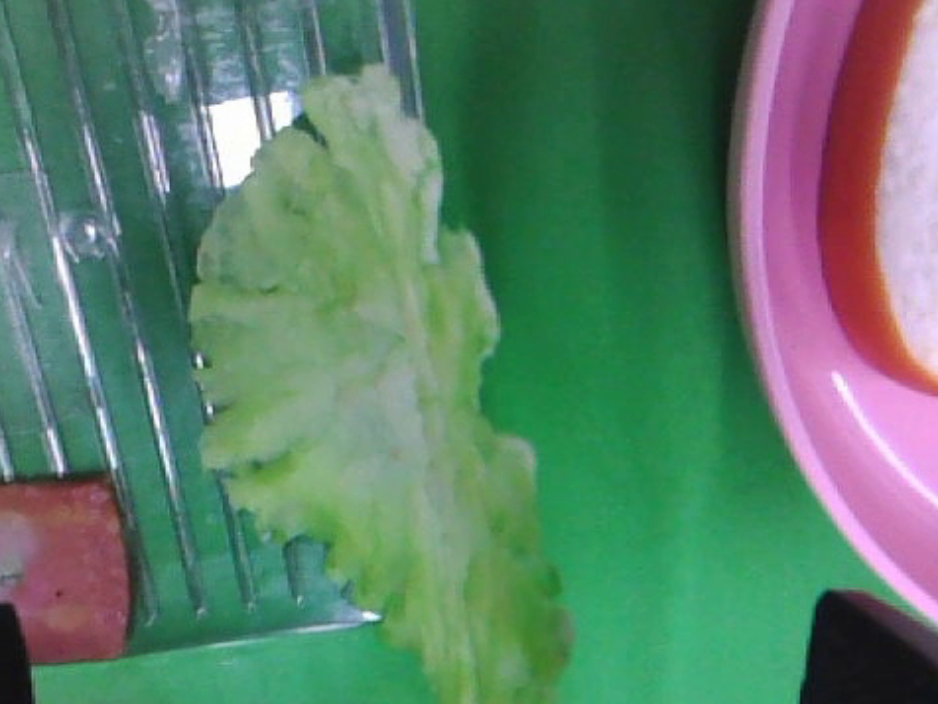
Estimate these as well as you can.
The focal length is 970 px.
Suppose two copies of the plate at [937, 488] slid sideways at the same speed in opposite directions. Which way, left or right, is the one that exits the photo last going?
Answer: Left
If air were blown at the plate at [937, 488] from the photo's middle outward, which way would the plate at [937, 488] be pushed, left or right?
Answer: Right
